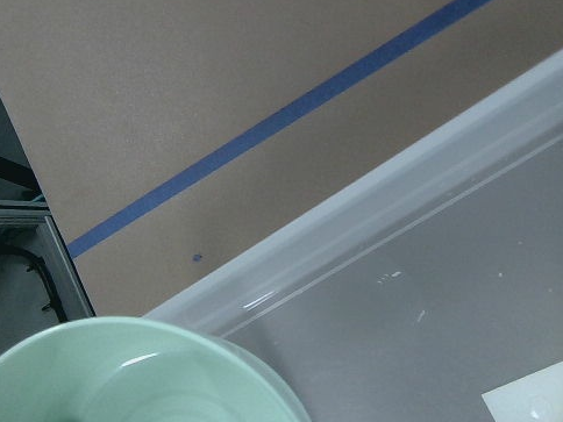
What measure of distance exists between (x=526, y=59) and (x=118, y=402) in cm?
23.4

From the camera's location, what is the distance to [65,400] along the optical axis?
19.4cm

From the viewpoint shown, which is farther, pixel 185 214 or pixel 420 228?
pixel 185 214

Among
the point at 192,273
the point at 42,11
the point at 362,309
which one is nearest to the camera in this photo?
the point at 362,309

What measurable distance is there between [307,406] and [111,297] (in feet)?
0.445

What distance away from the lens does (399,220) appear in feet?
0.893

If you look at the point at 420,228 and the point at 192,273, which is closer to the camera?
the point at 420,228

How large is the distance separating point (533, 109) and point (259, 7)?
161 mm

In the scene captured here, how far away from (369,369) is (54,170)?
0.750ft

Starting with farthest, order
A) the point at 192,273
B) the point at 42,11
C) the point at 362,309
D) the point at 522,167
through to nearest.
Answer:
the point at 42,11 → the point at 192,273 → the point at 362,309 → the point at 522,167

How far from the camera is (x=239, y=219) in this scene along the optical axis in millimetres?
303

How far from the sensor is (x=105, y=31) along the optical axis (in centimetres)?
33.6

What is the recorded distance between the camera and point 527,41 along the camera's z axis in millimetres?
256

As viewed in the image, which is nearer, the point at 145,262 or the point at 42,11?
the point at 145,262

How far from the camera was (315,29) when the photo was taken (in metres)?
0.291

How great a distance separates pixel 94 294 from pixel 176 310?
156 mm

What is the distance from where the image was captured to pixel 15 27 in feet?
1.180

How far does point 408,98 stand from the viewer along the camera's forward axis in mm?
273

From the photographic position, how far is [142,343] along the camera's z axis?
191 mm

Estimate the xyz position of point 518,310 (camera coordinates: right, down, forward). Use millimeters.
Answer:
(112, 47, 253)

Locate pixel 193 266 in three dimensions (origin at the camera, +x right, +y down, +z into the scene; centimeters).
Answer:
(-5.0, 3.2, 31.1)

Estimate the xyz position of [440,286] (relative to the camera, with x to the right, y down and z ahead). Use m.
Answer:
(0.079, 0.037, 0.265)

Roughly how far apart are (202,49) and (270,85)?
1.87 inches
